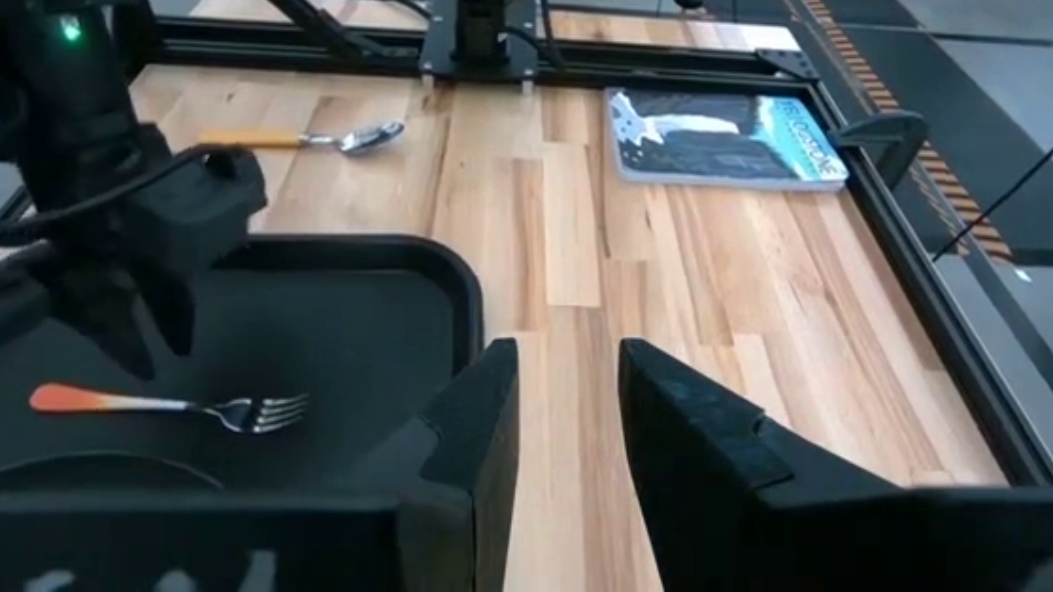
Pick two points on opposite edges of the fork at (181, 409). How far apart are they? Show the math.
Actual span ~ 16.6 cm
Edges: (29, 402), (302, 415)
Span in the image = sqrt((302 - 29)**2 + (415 - 402)**2) = 273 px
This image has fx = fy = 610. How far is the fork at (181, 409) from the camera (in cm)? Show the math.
Distance = focal length * actual span / span in the image = 610 * 16.6 / 273 = 37.1 cm
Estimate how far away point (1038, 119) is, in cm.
236.7
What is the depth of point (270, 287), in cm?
45.0
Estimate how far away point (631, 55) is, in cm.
70.7
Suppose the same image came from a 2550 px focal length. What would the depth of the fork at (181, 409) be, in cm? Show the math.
Distance = focal length * actual span / span in the image = 2550 * 16.6 / 273 = 155.1 cm
